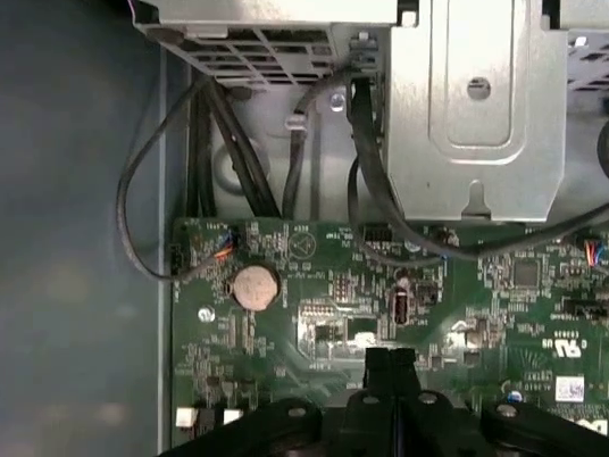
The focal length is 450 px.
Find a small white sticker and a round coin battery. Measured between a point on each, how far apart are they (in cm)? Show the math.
Small white sticker: at (568, 388), depth ≈ 20.6 cm
Round coin battery: at (253, 285), depth ≈ 20.1 cm
Offset in the image plane ≈ 15.2 cm
Depth offset = 20.6 − 20.1 = 0.5 cm
Total distance = √(offset in the image plane² + depth offset²) = √(15.2² + 0.5²) = 15.2 cm
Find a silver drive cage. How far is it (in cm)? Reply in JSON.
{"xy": [473, 82], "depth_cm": 12.3}
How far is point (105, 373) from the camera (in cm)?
16.0
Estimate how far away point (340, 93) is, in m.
0.214
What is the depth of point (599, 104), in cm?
21.8
